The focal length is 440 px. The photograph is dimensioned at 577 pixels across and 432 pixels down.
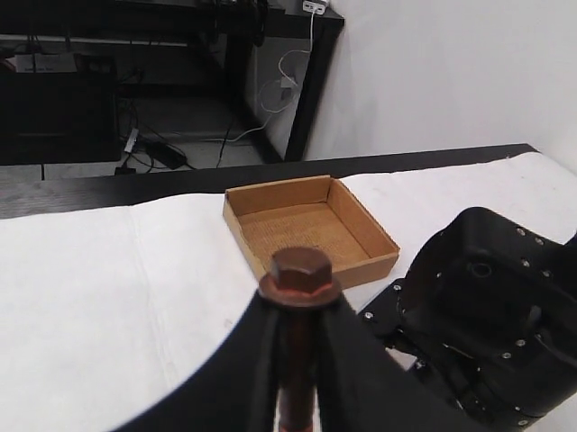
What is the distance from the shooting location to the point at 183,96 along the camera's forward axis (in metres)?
2.258

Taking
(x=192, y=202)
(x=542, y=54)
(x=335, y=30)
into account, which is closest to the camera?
(x=192, y=202)

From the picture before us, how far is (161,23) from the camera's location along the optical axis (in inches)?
46.04

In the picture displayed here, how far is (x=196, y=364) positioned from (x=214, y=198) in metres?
0.234

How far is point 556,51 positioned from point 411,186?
394 mm

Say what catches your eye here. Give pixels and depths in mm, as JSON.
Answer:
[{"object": "box", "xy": [370, 263], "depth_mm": 477}, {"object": "bolt", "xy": [299, 271], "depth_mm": 102}]

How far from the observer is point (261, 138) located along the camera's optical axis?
6.617ft

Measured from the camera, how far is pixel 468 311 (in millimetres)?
237

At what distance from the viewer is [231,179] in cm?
61.4

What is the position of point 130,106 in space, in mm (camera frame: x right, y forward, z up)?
(-743, 2090, 422)

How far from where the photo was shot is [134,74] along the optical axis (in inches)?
88.06

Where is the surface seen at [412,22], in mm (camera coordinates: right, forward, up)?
(307, 1117, 437)

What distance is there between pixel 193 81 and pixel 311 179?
78.60 inches

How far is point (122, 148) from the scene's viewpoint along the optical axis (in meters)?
1.816

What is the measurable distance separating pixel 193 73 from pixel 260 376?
256.4 centimetres

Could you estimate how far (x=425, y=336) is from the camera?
11.11 inches

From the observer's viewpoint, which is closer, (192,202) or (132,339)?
(132,339)

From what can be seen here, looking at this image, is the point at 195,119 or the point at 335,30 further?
the point at 195,119
